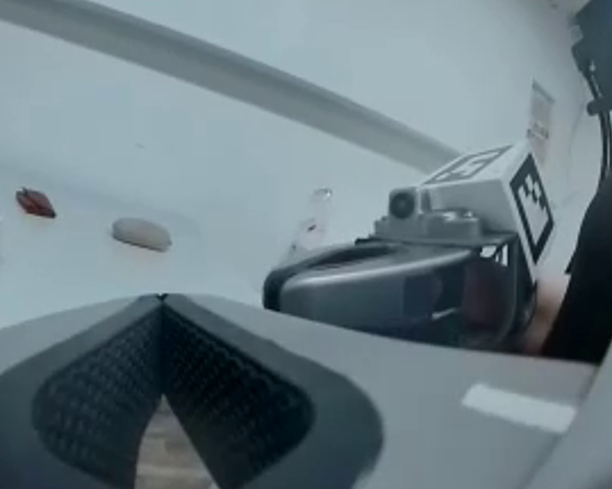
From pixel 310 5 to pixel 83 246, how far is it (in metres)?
1.31

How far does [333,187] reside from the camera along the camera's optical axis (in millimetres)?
1754

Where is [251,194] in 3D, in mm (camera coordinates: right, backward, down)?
(-237, -1545, -219)

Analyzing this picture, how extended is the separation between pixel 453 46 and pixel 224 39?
135.7 centimetres

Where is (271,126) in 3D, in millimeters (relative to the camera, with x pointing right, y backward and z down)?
(-132, -1480, -516)

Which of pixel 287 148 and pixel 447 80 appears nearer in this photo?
pixel 287 148

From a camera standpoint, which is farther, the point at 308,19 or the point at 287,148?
the point at 287,148

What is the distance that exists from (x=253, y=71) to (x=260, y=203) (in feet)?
1.96

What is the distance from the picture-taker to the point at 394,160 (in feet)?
6.23

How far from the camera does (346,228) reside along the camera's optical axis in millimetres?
1879

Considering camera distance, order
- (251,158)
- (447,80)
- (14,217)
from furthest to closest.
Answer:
(447,80) > (251,158) > (14,217)

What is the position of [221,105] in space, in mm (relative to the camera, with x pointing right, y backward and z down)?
(-330, -1335, -574)

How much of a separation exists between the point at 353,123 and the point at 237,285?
3.727 feet

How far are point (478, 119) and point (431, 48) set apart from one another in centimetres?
56.5

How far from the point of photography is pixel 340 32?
1384 millimetres

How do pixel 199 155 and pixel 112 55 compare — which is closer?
pixel 112 55

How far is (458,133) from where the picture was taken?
195.4 centimetres

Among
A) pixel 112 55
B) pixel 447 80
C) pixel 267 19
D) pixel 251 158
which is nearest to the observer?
pixel 112 55

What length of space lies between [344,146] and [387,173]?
32.8 centimetres

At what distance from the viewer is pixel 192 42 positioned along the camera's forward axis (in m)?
1.06

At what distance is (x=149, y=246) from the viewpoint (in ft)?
2.74

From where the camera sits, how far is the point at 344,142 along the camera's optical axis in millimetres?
1700

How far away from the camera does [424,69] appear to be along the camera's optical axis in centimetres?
169.6
